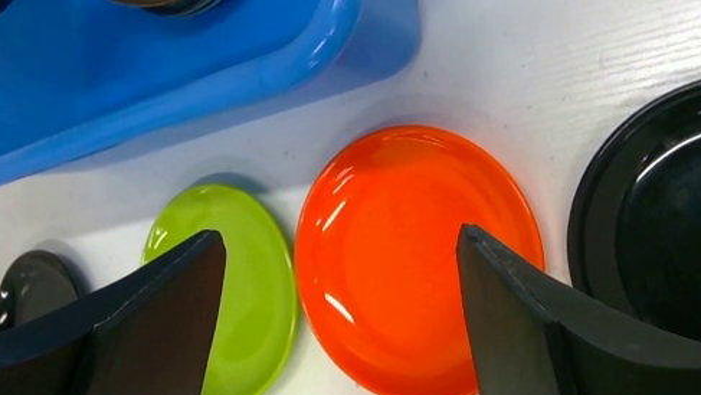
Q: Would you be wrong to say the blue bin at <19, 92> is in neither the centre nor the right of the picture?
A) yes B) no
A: B
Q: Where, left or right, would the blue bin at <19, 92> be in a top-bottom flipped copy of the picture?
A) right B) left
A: B
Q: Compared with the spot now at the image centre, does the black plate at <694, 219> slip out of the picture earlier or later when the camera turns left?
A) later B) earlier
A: B
